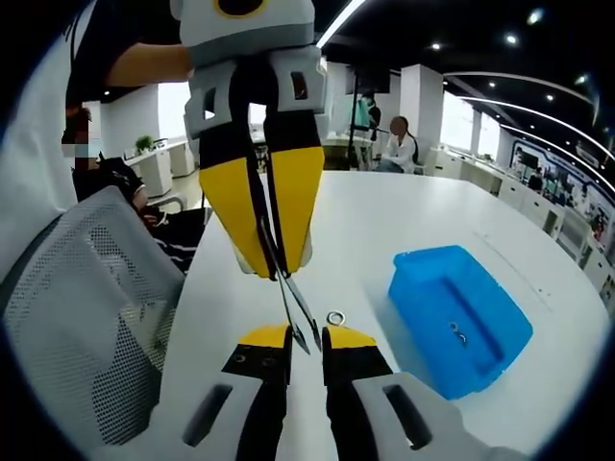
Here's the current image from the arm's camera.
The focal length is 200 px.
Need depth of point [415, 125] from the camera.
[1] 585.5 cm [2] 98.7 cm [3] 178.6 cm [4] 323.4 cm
4
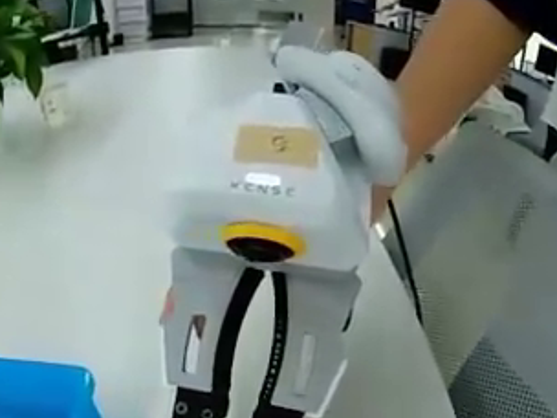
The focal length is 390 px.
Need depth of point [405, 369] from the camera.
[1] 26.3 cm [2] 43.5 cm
1
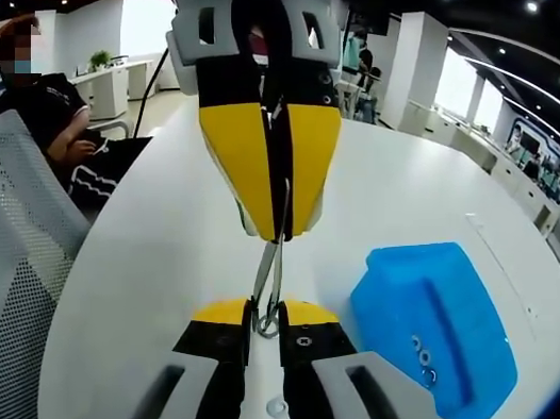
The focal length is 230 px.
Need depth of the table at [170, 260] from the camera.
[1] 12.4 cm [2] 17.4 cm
2
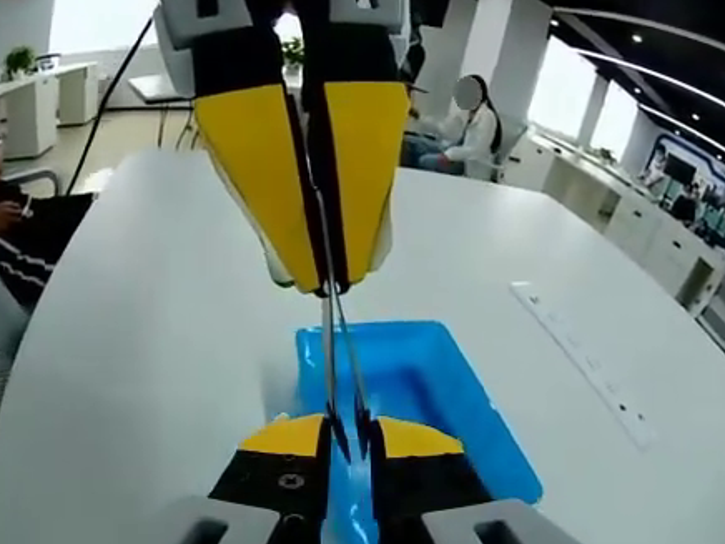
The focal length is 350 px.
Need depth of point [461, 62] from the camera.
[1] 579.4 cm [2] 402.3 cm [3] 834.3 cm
2
